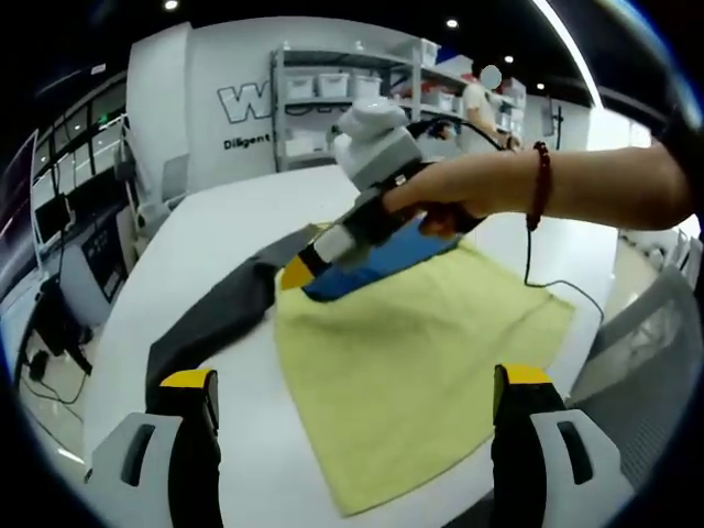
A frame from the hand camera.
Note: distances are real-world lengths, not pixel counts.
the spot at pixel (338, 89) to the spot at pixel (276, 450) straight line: 243 cm
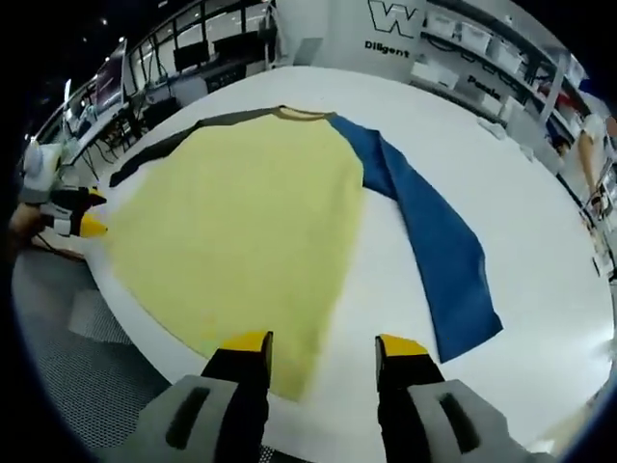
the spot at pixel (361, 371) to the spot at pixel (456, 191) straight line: 28 cm
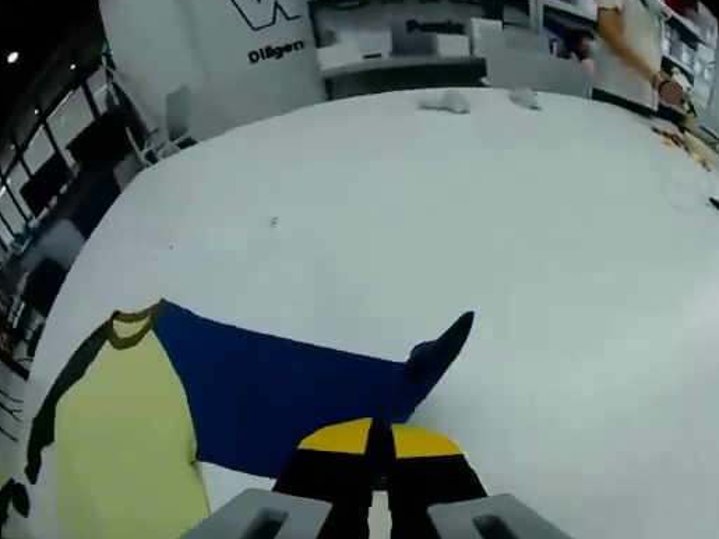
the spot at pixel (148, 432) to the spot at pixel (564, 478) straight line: 40 cm
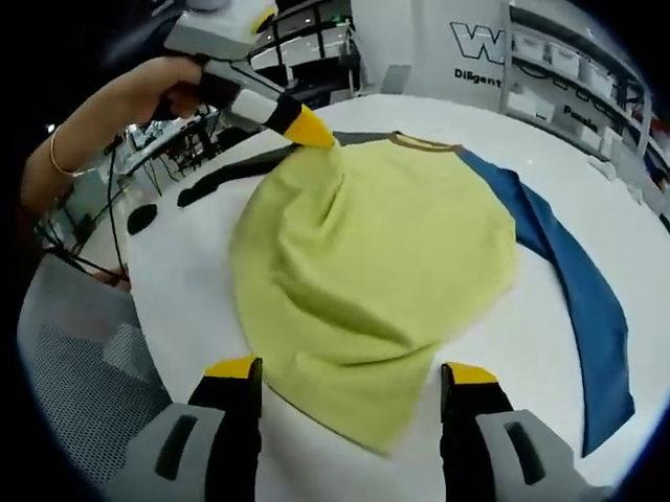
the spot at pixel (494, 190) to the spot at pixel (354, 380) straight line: 26 cm
